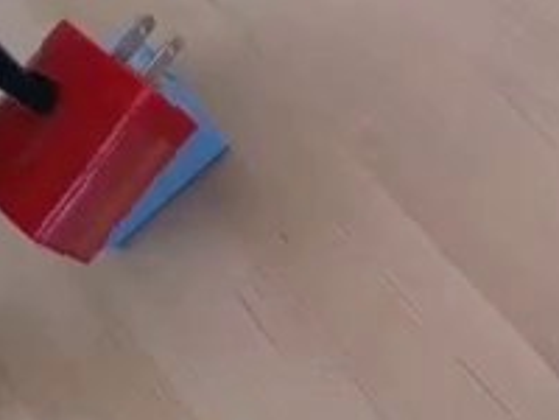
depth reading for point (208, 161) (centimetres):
30.9
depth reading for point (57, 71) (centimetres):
28.4
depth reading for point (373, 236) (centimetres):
28.1
